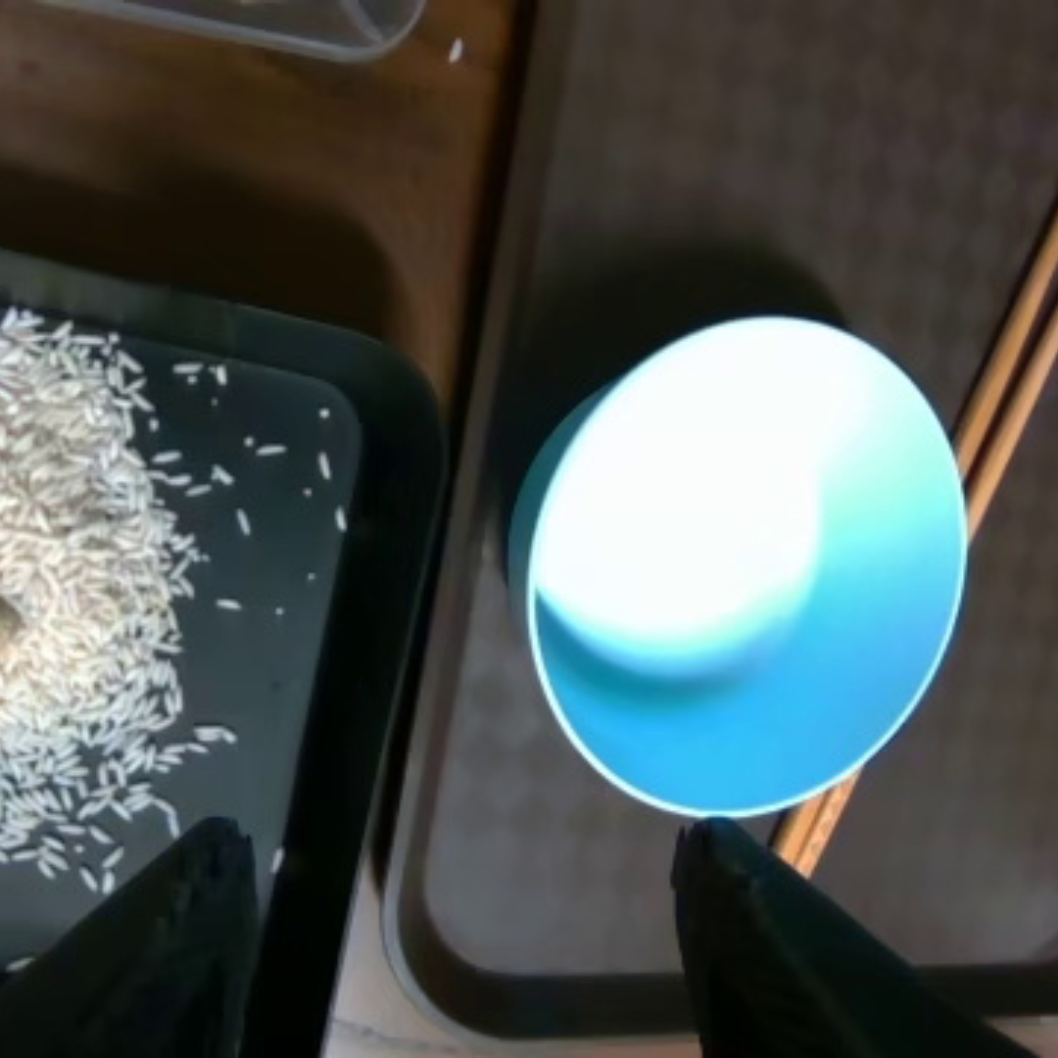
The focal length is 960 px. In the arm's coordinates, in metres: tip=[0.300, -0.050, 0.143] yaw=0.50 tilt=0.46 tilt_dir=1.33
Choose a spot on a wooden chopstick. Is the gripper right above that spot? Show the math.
Wooden chopstick: pixel (985, 454)
Going straight down, the gripper lands at: (264, 594)
Offset right in the picture ~ 0.222 m
Offset up in the picture ~ 0.035 m
Picture right, in the arm's axes = (cos(yaw), sin(yaw)) = (cos(0.50), sin(0.50)) = (0.878, 0.479)
Picture up, in the arm's axes = (-sin(yaw), cos(yaw)) = (-0.479, 0.878)
Move = offset right * picture right + offset up * picture up = 0.222 * (0.878, 0.479) + 0.035 * (-0.479, 0.878) = (0.178, 0.137) m
Target = tip + move = (0.300, -0.050) + (0.178, 0.137) = (0.478, 0.087) m
Distance to move = sqrt(0.178**2 + 0.137**2) = 0.225 m
Lined up (within 0.02 m)? 0.225 >= 0.02, so no
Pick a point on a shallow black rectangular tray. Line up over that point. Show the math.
Shallow black rectangular tray: pixel (292, 665)
Going straight down, the gripper lands at: (264, 594)
Offset right in the picture ~ 0.008 m
Offset up in the picture ~ -0.019 m
Picture right, in the arm's axes = (cos(yaw), sin(yaw)) = (cos(0.50), sin(0.50)) = (0.878, 0.479)
Picture up, in the arm's axes = (-sin(yaw), cos(yaw)) = (-0.479, 0.878)
Move = offset right * picture right + offset up * picture up = 0.008 * (0.878, 0.479) + (-0.019) * (-0.479, 0.878) = (0.016, -0.013) m
Target = tip + move = (0.300, -0.050) + (0.016, -0.013) = (0.316, -0.063) m
Distance to move = sqrt(0.016**2 + (-0.013)**2) = 0.021 m
Lined up already (within 0.02 m)? 0.021 >= 0.02, so no
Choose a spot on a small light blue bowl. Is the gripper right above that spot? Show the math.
Small light blue bowl: pixel (736, 553)
Going straight down, the gripper lands at: (264, 594)
Offset right in the picture ~ 0.130 m
Offset up in the picture ~ 0.006 m
Picture right, in the arm's axes = (cos(yaw), sin(yaw)) = (cos(0.50), sin(0.50)) = (0.878, 0.479)
Picture up, in the arm's axes = (-sin(yaw), cos(yaw)) = (-0.479, 0.878)
Move = offset right * picture right + offset up * picture up = 0.130 * (0.878, 0.479) + 0.006 * (-0.479, 0.878) = (0.111, 0.068) m
Target = tip + move = (0.300, -0.050) + (0.111, 0.068) = (0.411, 0.018) m
Distance to move = sqrt(0.111**2 + 0.068**2) = 0.130 m
Lined up (within 0.02 m)? 0.130 >= 0.02, so no
